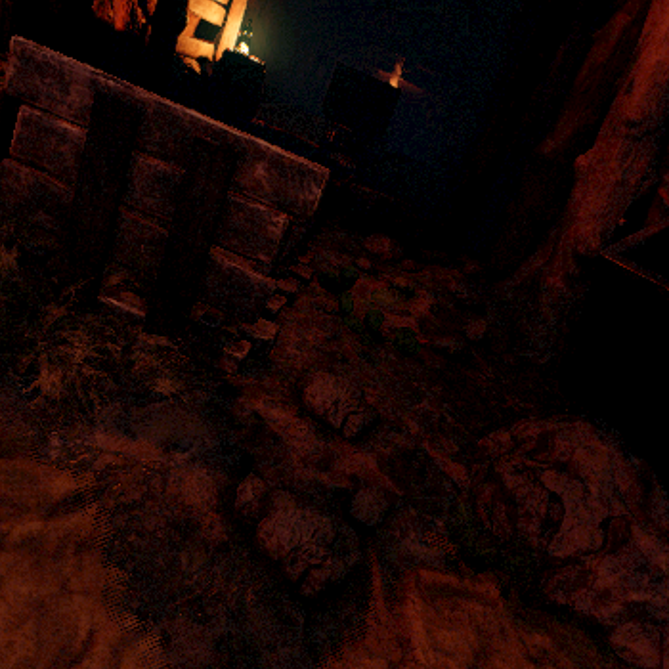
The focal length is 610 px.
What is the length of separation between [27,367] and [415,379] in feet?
6.08

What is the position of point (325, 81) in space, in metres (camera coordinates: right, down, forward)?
(-0.30, -8.12, 20.85)

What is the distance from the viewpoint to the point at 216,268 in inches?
93.3

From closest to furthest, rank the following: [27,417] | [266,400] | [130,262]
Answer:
[27,417] → [130,262] → [266,400]

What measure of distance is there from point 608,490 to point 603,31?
451 centimetres

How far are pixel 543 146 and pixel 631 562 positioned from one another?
434 cm

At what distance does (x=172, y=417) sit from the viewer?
229cm

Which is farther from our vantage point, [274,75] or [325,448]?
[274,75]

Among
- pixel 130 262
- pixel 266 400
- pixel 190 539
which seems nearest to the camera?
pixel 190 539

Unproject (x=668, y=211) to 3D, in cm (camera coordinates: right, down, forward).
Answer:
(213, -77, 404)

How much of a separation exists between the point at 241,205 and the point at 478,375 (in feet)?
6.19

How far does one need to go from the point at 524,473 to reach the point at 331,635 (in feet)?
3.43

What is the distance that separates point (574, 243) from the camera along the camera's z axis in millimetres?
4005

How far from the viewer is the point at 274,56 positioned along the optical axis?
13.9m

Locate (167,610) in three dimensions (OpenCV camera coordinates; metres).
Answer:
(-0.49, 0.81, 1.70)

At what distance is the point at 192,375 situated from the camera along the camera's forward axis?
8.19 feet

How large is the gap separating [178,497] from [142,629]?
46cm

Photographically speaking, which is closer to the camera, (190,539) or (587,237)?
(190,539)

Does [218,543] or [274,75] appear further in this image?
[274,75]

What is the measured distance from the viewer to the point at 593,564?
7.00 ft

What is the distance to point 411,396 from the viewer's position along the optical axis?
3.07m

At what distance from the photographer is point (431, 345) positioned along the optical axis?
3582 millimetres

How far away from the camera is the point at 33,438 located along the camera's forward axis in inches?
77.5
